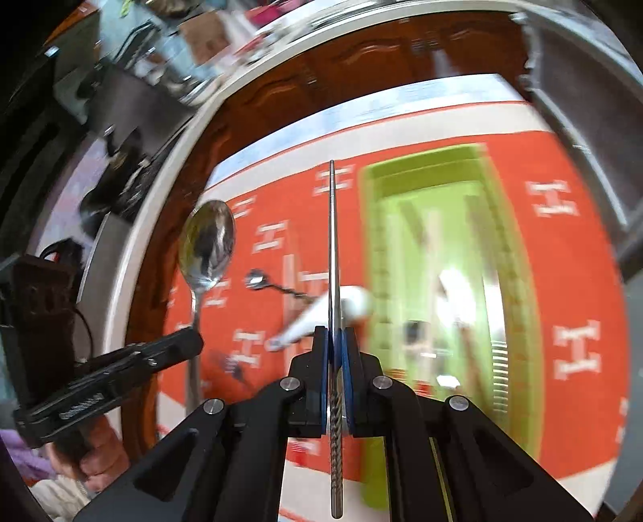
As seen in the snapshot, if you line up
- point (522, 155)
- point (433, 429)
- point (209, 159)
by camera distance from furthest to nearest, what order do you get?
point (209, 159) > point (522, 155) > point (433, 429)

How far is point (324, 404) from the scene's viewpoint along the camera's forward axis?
7.3 centimetres

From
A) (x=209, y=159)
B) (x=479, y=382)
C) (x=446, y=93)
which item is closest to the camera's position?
(x=479, y=382)

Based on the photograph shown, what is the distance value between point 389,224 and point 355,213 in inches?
1.88

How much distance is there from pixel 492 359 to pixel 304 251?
22.8 centimetres

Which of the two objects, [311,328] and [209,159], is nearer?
[311,328]

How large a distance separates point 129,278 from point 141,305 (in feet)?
0.244

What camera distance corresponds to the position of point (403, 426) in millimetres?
58

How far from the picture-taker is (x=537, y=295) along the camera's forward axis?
0.156 meters

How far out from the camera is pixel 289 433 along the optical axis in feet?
0.221

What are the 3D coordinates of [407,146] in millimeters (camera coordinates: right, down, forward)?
(96, -165, 274)

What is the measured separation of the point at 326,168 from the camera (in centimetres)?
32.5

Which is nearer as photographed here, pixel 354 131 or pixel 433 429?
pixel 433 429

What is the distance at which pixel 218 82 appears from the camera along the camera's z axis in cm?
69.0

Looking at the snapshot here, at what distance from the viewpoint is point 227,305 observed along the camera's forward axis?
32.3 cm

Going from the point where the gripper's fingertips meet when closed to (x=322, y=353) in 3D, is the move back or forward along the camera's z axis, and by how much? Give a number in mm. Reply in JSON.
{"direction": "back", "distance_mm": 33}

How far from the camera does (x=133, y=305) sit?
0.430 metres

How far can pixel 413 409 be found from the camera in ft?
0.212

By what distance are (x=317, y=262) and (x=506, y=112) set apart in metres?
0.338

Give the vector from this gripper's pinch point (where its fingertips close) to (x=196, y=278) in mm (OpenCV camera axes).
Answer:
(-93, -35, 20)

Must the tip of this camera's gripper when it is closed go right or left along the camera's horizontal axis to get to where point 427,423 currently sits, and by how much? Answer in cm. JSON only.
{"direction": "right", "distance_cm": 2.9}

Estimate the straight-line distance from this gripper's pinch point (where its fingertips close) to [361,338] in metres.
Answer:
0.096

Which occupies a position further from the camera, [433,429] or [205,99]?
[205,99]

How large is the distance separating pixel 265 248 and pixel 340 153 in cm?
17.2

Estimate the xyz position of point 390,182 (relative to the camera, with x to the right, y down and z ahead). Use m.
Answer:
(0.060, -0.097, 0.239)

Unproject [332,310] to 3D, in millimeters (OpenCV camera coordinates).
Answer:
(0, 17, 121)

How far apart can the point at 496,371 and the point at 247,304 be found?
28.6 centimetres
